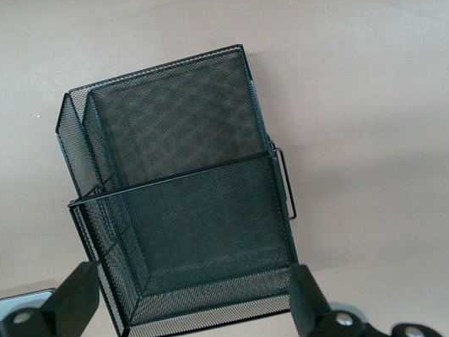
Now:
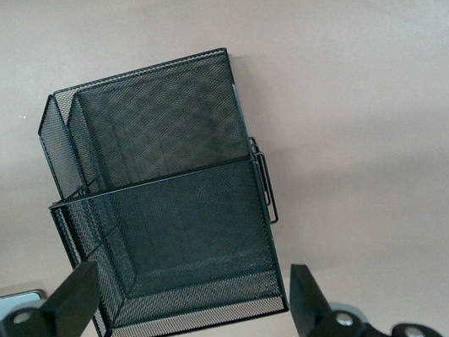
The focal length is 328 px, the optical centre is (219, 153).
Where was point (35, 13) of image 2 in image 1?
[50, 12]
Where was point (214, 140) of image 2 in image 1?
[229, 137]
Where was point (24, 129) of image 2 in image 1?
[37, 128]
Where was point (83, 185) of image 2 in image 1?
[98, 183]
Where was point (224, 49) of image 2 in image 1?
[240, 45]
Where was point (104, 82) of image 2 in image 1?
[119, 80]
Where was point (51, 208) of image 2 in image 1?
[70, 206]
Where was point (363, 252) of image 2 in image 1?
[378, 249]
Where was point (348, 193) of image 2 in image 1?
[364, 190]
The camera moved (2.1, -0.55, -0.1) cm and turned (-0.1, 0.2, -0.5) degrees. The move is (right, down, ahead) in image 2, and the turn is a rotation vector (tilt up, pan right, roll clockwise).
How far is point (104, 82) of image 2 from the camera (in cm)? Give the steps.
Match in image 1: (119, 80)
Lens distortion: small
Without the rotation = (119, 80) rotated by (0.1, -0.2, 0.5) degrees = (118, 78)
Shift in x = 118 − 104 = 14 px
Pixels from centre = 118 − 219 = -101 px
Depth = (focal length × move right − pixels from centre × move ahead) ÷ shift = (328 × 2.1 − (-101) × (-0.1)) ÷ 14 = (688.8 − 10.1) ÷ 14 = 678.7 ÷ 14 = 48.5 cm
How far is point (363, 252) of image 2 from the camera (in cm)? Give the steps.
Match in image 1: (378, 249)
Lens distortion: small
Without the rotation = (378, 249) rotated by (0.1, -0.2, 0.5) degrees = (376, 250)
Shift in x = 376 − 363 = 13 px
Pixels from centre = 376 − 219 = 157 px
Depth = (focal length × move right − pixels from centre × move ahead) ÷ shift = (328 × 2.1 − 157 × (-0.1)) ÷ 13 = (688.8 − (-15.7)) ÷ 13 = 704.5 ÷ 13 = 54.2 cm
